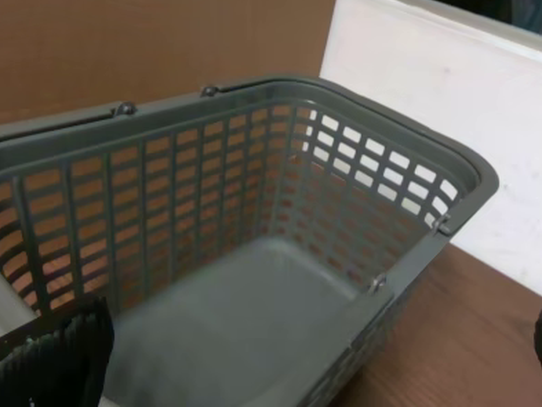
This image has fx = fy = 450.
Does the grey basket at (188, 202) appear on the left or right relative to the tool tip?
Left
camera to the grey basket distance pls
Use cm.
51.0 cm
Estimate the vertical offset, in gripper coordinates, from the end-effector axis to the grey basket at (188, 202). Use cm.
Down 19.6 cm
